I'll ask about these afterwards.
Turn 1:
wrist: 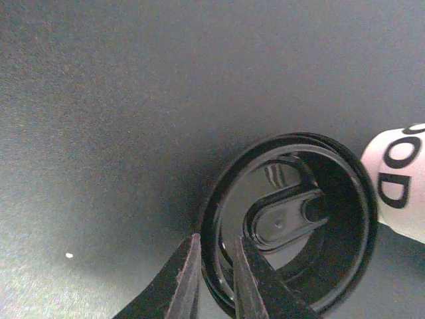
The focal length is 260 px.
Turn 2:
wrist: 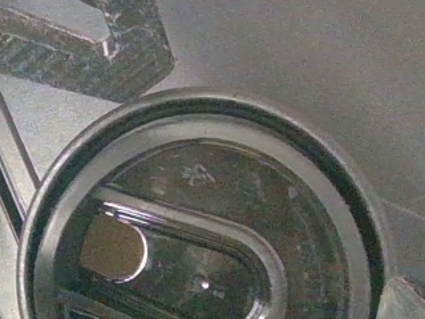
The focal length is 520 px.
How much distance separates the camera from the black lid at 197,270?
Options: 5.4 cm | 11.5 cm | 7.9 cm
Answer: 11.5 cm
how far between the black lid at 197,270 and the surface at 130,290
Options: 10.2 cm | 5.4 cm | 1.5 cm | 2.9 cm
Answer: 1.5 cm
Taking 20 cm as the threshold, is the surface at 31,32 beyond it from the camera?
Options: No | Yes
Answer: No
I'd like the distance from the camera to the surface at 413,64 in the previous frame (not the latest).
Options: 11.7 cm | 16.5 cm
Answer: 16.5 cm
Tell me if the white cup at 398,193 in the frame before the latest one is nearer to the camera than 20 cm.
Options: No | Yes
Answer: Yes
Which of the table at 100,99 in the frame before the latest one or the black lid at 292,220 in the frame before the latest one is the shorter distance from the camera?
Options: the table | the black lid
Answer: the table
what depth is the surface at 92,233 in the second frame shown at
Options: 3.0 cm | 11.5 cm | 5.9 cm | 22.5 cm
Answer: 11.5 cm
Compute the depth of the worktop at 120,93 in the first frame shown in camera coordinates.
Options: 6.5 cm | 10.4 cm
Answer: 10.4 cm
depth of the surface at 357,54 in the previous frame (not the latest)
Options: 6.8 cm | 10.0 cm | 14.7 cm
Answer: 14.7 cm
